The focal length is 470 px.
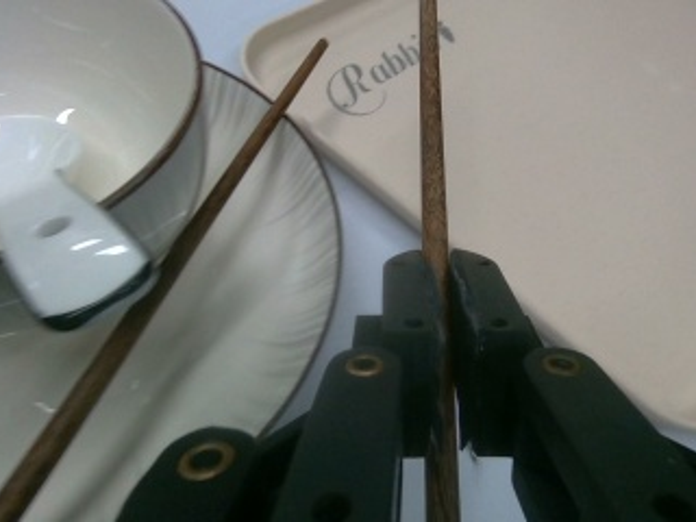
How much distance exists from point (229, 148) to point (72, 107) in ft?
0.172

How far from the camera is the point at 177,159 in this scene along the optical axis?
4.53 inches

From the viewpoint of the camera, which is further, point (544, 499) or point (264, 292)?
point (264, 292)

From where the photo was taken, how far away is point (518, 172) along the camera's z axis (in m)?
0.221

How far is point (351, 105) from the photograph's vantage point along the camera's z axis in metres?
0.230

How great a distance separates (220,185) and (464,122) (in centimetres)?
12.6

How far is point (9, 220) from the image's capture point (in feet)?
0.296

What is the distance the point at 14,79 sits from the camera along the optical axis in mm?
157

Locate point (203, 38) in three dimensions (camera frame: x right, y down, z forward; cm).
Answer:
(-7.1, -11.1, 24.2)

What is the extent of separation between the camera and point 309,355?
0.135m

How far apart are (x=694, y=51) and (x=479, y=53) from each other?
0.549 ft

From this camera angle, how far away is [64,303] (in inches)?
2.93

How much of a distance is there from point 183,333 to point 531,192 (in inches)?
6.35

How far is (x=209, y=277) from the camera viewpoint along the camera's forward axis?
0.171 metres

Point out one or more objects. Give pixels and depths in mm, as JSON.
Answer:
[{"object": "bowl", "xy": [61, 120], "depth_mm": 162}, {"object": "spoon", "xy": [48, 229], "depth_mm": 85}]

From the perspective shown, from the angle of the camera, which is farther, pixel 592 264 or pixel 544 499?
pixel 592 264

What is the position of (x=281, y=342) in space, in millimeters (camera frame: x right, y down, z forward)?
(-20, 26, 152)

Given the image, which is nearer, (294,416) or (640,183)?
(294,416)
